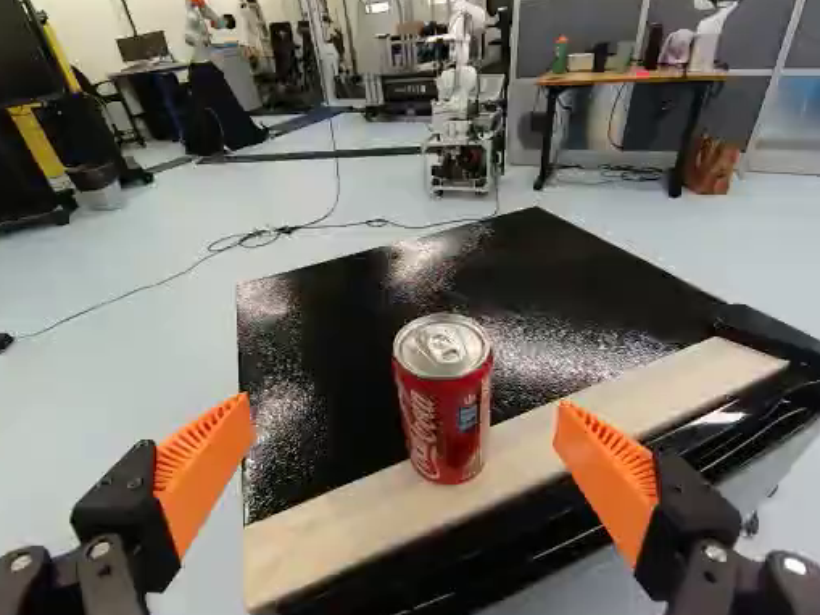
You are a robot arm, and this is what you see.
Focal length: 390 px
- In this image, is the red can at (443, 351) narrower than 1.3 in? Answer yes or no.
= No.
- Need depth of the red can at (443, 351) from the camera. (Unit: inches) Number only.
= 8.7
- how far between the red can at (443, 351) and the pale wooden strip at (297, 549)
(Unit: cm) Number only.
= 15.3
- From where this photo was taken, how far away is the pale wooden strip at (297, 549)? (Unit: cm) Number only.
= 23.6
